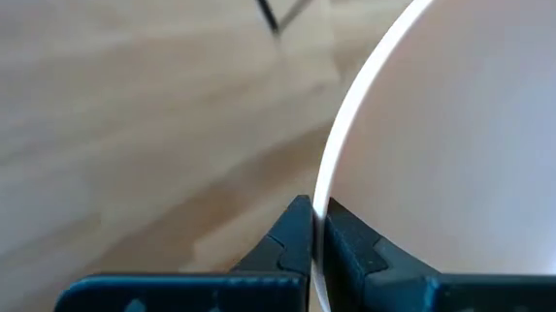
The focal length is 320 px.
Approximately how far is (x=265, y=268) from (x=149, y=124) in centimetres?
23.5

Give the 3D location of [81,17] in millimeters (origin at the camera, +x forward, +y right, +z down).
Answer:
(258, -159, -112)

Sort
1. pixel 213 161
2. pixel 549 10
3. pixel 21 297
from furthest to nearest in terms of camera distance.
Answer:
pixel 213 161, pixel 21 297, pixel 549 10

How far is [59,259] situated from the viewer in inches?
8.49

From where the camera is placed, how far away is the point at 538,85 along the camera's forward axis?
0.405 feet

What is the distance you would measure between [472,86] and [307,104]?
240mm

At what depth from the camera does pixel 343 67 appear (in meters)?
0.396

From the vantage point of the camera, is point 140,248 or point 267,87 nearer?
point 140,248

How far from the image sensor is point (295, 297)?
3.5 centimetres

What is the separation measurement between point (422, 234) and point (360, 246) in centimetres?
7.7

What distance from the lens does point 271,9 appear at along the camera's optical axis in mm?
358

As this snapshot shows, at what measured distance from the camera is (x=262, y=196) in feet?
0.985

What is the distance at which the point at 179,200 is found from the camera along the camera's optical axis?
0.263 metres

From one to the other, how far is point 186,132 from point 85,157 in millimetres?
78

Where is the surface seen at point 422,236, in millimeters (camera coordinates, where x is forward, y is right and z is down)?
(131, 61, 34)

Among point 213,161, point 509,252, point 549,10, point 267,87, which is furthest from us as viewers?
point 267,87

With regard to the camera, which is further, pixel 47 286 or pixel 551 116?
pixel 47 286

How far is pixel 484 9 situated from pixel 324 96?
26.4 centimetres

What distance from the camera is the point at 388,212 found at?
12.2 centimetres

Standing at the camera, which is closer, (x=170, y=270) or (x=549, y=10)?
(x=549, y=10)

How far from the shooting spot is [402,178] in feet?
0.399

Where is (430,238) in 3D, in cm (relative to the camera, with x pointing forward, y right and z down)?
(13.2, 6.6, 3.6)
